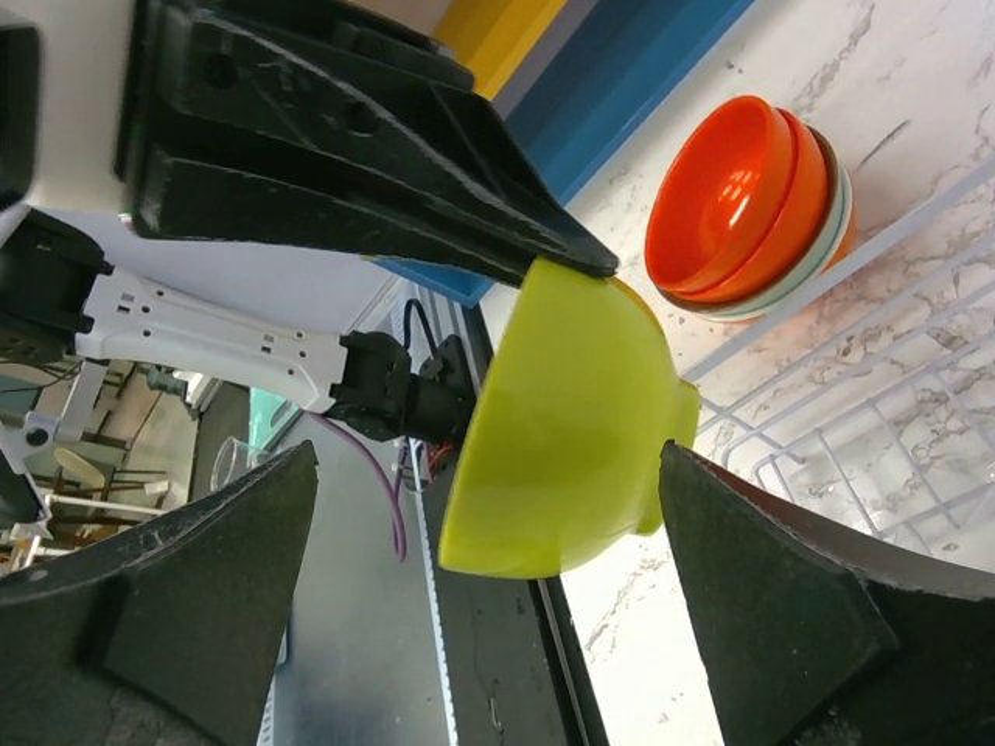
How far in the gripper's pointing direction does the orange bowl at (x=723, y=190) lie beyond the fingertips? [centimetres] A rough figure will do. Don't use digits.
Twenty-five centimetres.
How far in the gripper's pointing direction does the dish rack at (x=868, y=431) lie beyond the fingertips? [centimetres] A rough figure will do. Don't use digits.
Eleven centimetres.
The gripper needs to line up with the dish rack at (x=868, y=431); what side-to-side move does that take? [centimetres] A rough figure will do. Don't use digits.
Right: twenty-one centimetres.
how much do we shift the wrist sideways to center the fingers on the orange bowl at (x=723, y=190)
[centimetres] A rough figure will do. Don't use digits.
Right: fourteen centimetres.
